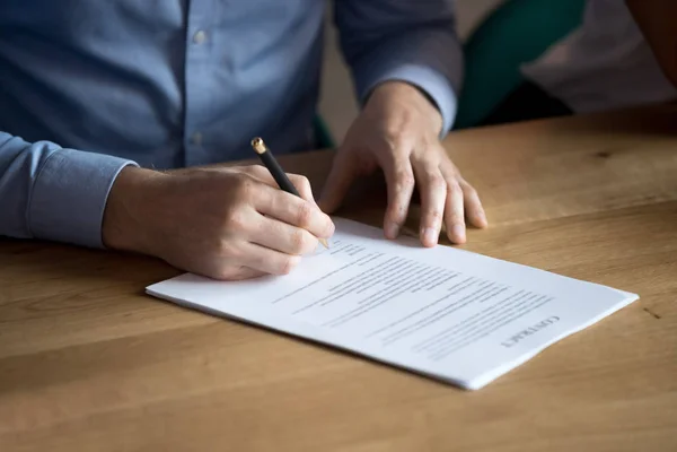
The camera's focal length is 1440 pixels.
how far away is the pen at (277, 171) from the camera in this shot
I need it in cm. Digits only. 112.0
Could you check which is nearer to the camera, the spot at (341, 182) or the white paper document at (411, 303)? white paper document at (411, 303)
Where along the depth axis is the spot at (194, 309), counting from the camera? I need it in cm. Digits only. 106.4
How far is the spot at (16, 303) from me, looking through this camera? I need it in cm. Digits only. 108.7
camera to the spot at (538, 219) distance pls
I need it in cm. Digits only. 119.1
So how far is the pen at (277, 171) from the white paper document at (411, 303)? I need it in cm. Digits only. 16.1
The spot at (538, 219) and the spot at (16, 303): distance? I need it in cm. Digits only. 42.6
